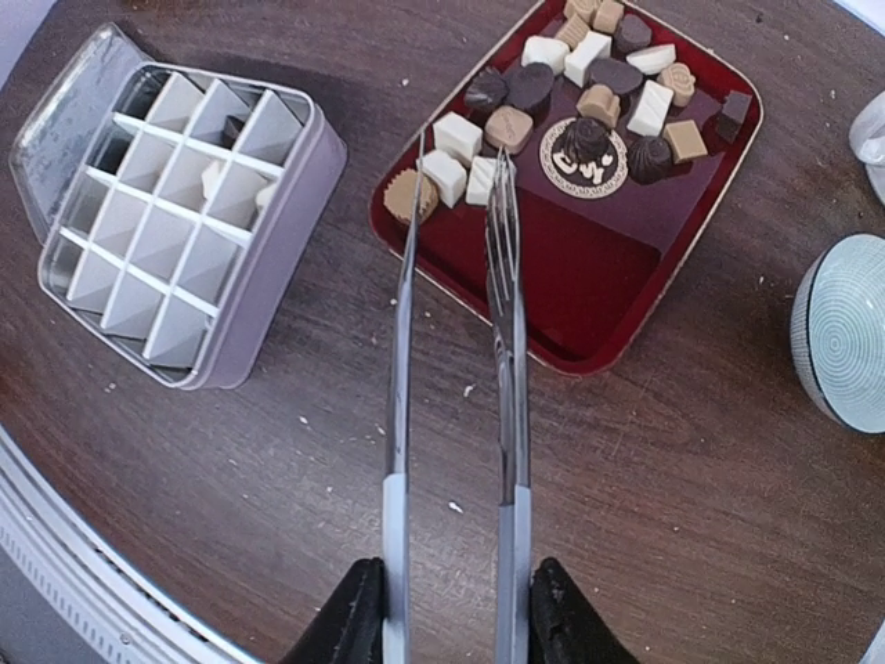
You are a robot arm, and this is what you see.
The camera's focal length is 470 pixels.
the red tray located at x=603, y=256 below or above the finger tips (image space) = above
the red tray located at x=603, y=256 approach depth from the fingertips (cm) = 19.4
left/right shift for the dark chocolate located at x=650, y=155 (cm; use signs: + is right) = 11.6
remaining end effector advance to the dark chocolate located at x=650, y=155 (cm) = 20.3
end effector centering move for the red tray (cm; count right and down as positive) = (8.8, -2.0)
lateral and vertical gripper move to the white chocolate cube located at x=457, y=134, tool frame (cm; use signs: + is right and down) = (0.2, -8.6)
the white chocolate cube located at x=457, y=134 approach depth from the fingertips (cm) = 21.2
